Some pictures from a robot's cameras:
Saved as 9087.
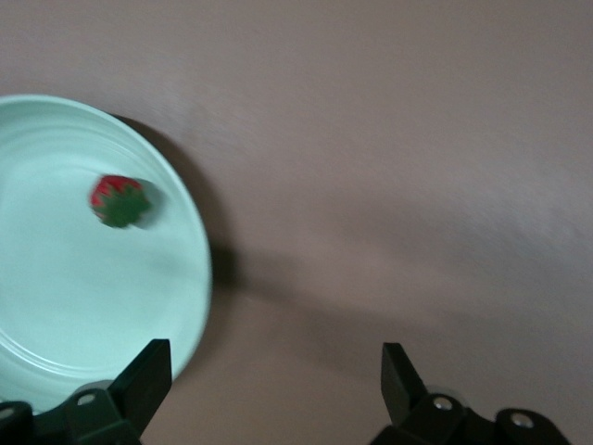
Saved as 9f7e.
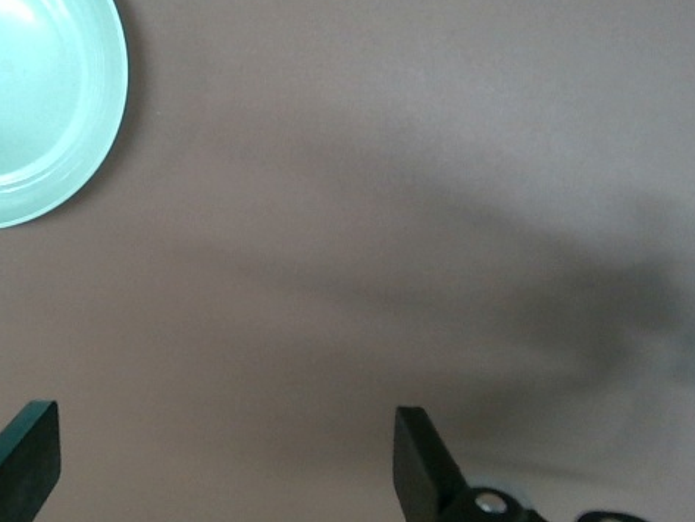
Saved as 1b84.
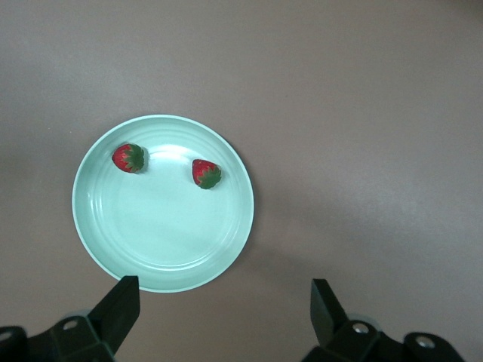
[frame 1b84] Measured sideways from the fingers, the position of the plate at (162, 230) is 86 millimeters to the left.
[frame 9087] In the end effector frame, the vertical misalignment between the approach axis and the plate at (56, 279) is 20 millimeters up.
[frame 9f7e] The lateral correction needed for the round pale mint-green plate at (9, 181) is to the left.
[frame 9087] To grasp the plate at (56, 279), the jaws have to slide left.
